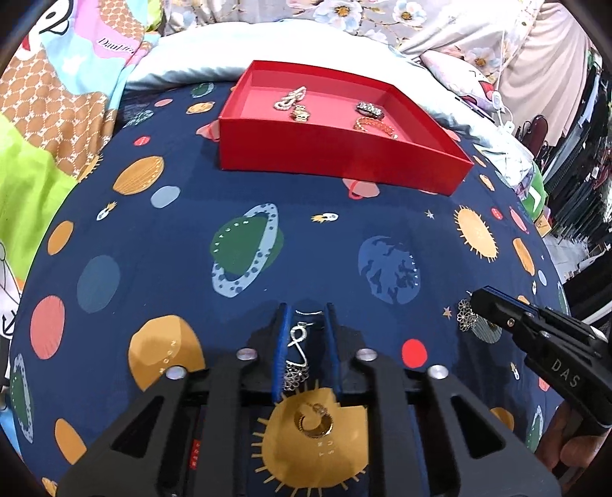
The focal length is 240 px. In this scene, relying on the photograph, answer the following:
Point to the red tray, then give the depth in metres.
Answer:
(337, 152), 0.176 metres

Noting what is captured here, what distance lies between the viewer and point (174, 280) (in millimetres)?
124

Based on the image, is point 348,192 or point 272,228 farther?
point 348,192

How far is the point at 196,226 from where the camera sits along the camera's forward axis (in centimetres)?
14.8

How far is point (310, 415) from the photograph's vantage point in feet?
0.324

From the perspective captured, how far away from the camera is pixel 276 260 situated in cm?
14.6

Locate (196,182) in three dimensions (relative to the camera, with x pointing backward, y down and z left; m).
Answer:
(-0.170, -0.053, 0.088)

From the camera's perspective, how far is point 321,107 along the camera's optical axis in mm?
290

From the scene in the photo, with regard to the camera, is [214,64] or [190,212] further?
[214,64]

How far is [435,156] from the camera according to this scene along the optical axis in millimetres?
179

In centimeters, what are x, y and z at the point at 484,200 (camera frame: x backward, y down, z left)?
(-25.2, -6.7, -24.7)

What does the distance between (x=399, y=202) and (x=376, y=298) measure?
101mm

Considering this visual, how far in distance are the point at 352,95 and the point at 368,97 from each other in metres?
0.030

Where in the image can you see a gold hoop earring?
(314,420)

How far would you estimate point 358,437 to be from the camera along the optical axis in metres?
0.094

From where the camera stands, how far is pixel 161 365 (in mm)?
96

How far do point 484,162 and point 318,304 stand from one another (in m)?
0.465

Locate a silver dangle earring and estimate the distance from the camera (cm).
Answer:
(296, 353), 11.7 cm

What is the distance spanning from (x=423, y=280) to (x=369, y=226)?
0.192 feet
